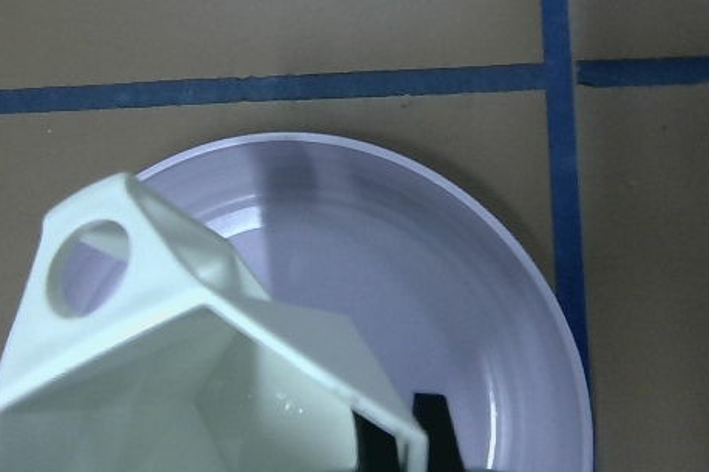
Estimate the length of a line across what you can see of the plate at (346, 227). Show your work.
Physical span ≈ 14.8 cm
Edges: (245, 136), (592, 438)
Span in pixels = √((592 − 245)² + (438 − 136)²) = 460 px
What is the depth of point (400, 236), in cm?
25.1
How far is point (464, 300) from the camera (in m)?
0.246
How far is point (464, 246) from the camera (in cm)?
24.1
